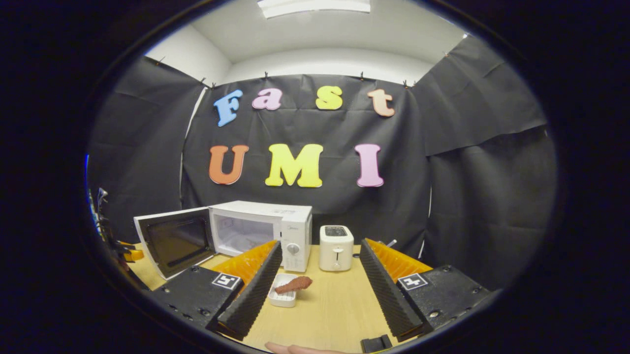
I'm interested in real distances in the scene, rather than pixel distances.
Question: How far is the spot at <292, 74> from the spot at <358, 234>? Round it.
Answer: Somewhere around 147 centimetres.

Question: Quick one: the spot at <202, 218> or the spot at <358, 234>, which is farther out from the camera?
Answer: The farther one is the spot at <358, 234>.

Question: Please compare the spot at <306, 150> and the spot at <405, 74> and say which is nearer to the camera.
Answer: Looks like the spot at <306, 150>.

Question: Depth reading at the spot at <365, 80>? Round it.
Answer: 101 centimetres, roughly.

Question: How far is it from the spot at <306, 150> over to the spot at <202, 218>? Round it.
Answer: The distance is about 74 centimetres.

